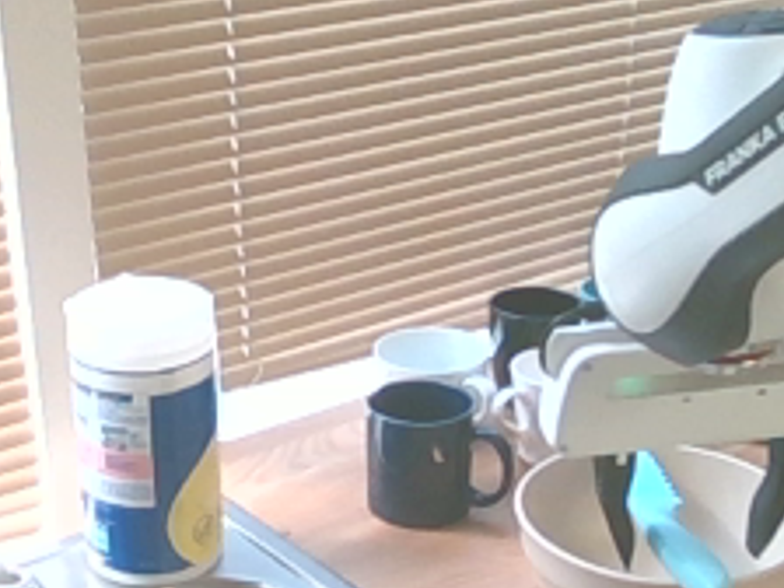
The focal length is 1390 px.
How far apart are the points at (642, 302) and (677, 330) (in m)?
0.020
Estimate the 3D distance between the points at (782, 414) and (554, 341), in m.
0.144
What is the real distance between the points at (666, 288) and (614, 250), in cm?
3.4
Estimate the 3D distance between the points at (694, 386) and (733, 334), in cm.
18.6
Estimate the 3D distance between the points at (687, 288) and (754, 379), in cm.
22.2
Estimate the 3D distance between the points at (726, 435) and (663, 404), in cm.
4.7
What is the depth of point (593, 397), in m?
0.808
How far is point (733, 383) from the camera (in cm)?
81.0
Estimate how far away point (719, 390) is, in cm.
80.9
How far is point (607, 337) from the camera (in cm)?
80.3
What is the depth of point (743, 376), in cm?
80.7
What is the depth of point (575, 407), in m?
0.811
